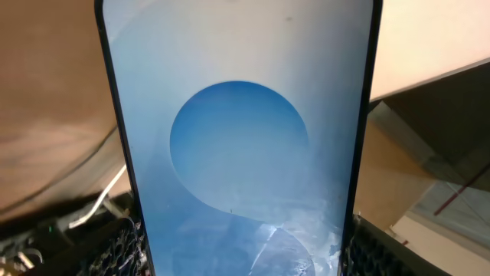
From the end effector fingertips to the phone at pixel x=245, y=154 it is 31mm.
